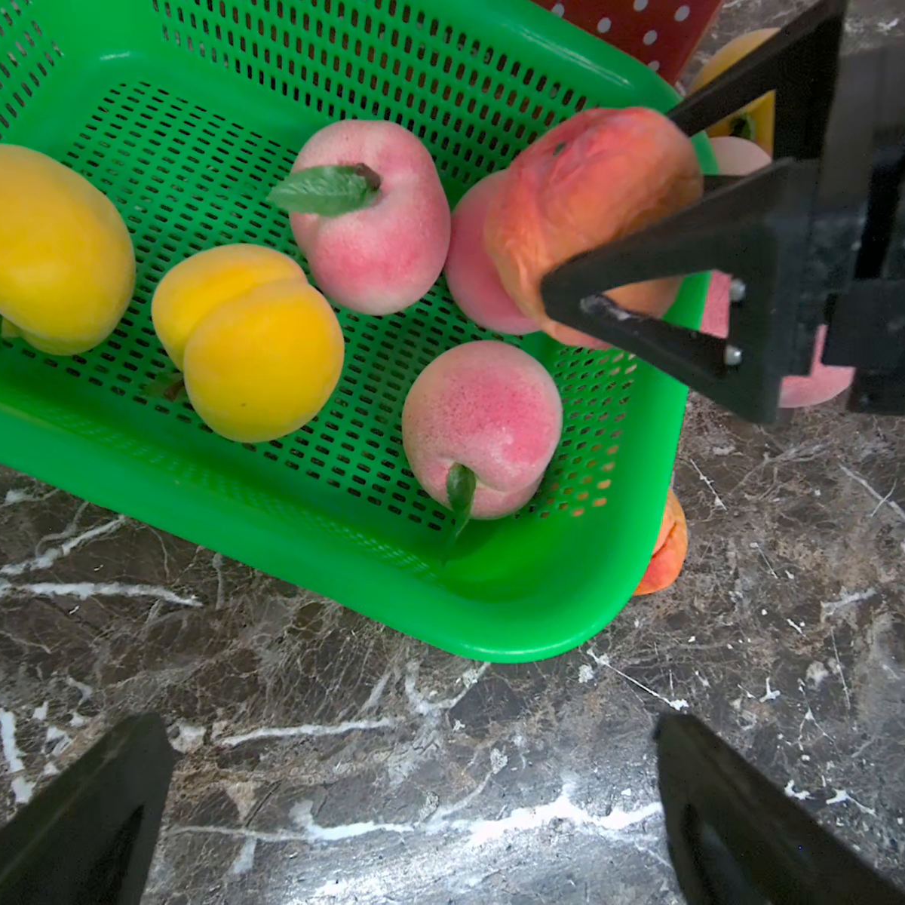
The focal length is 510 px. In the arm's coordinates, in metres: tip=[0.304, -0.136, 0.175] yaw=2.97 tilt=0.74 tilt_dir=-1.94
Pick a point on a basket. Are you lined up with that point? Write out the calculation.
Basket: pixel (396, 596)
Where the gripper would land, going straight down: (349, 648)
Offset right in the picture: about 0.008 m
Offset up in the picture: about 0.024 m
Picture right, in the arm's axes = (cos(yaw), sin(yaw)) = (cos(2.97), sin(2.97)) = (-0.985, 0.171)
Picture up, in the arm's axes = (-sin(yaw), cos(yaw)) = (-0.171, -0.985)
Move = offset right * picture right + offset up * picture up = 0.008 * (-0.985, 0.171) + 0.024 * (-0.171, -0.985) = (-0.012, -0.022) m
New position = tip + move = (0.304, -0.136) + (-0.012, -0.022) = (0.292, -0.158) m
Distance to move = sqrt((-0.012)^2 + (-0.022)^2) = 0.025 m
Lined up (within 0.02 m)? 0.025 >= 0.02, so no
